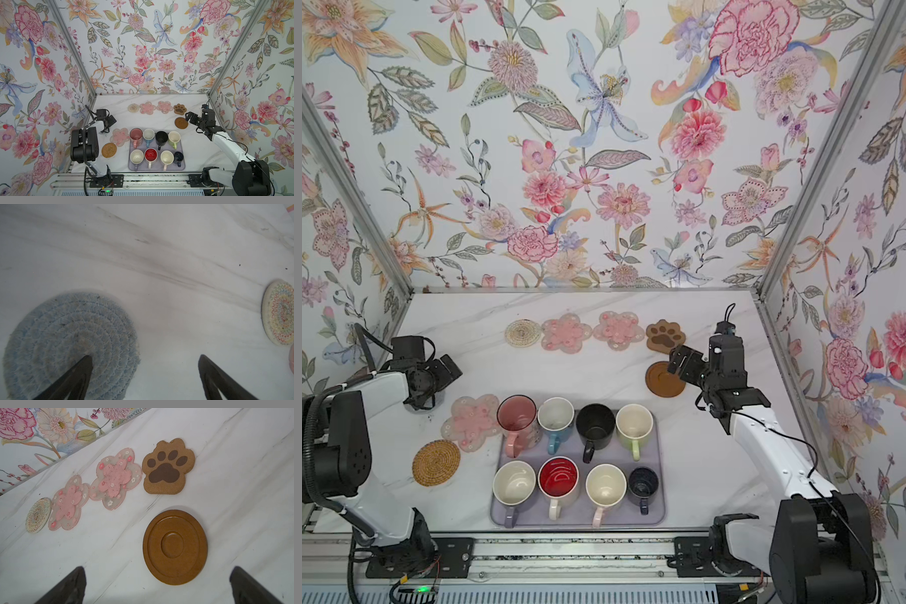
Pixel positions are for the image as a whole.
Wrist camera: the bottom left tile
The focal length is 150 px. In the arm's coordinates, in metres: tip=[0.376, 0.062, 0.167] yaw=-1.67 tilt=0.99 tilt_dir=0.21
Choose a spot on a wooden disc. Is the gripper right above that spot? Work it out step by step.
Wooden disc: at (174, 546)
Where the gripper would land: (196, 570)
Error right in the picture ≈ -0.032 m
Error up in the picture ≈ 0.033 m
Picture right, in the arm's axes = (cos(yaw), sin(yaw)) = (cos(-1.67), sin(-1.67)) = (-0.099, -0.995)
Picture up, in the arm's axes = (-sin(yaw), cos(yaw)) = (0.995, -0.099)
Move = error right · picture right + error up · picture up = -0.032 · (-0.099, -0.995) + 0.033 · (0.995, -0.099) = (0.036, 0.029) m
Target = tip + move = (0.376, 0.062) + (0.036, 0.029) = (0.412, 0.091) m
Distance to move = √(0.036² + 0.029²) = 0.046 m
Lined up (within 0.02 m)? 0.046 ≥ 0.02, so no
